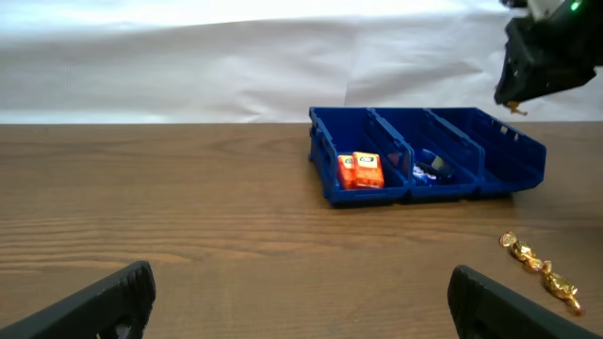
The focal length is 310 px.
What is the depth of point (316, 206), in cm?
39.9
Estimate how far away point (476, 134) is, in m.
0.508
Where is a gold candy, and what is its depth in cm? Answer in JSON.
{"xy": [560, 286], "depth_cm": 29.6}
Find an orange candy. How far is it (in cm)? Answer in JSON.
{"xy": [367, 161], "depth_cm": 40.6}
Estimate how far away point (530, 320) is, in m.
0.062
